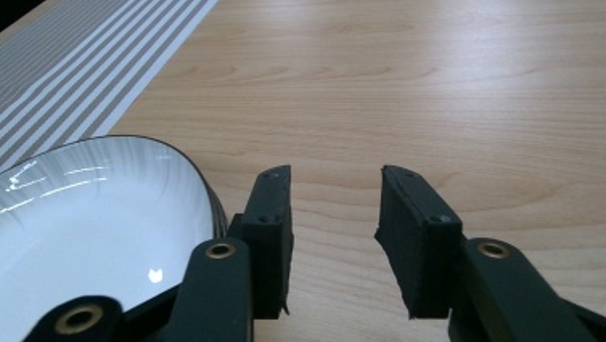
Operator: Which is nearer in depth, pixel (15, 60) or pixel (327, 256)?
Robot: Pixel (327, 256)
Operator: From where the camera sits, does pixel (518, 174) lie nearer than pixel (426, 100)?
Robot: Yep
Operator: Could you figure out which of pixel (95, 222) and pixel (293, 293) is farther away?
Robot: Pixel (95, 222)
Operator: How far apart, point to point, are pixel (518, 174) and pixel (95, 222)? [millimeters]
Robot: Approx. 237mm
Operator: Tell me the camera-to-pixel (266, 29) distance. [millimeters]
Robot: Approx. 342mm
